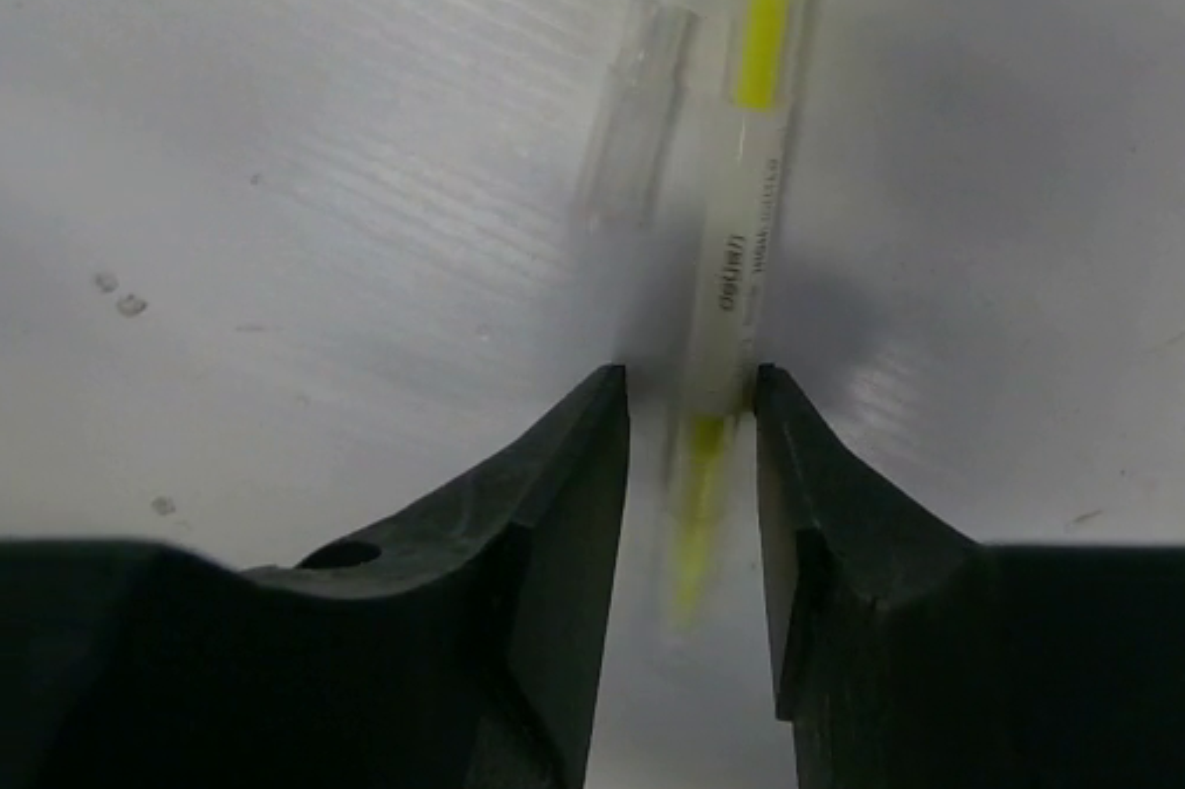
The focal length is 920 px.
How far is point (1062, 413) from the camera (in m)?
0.151
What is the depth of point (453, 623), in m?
0.060
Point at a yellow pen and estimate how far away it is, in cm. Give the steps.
Pixel: (743, 174)
Edges: (708, 172), (780, 181)
Size in the image = sqrt((780 - 708)^2 + (181 - 172)^2) = 73 px
Real size: about 1.1 cm
Depth = focal length * real size / size in the image = 920 * 1.1 / 73 = 13.9 cm
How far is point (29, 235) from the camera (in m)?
0.141
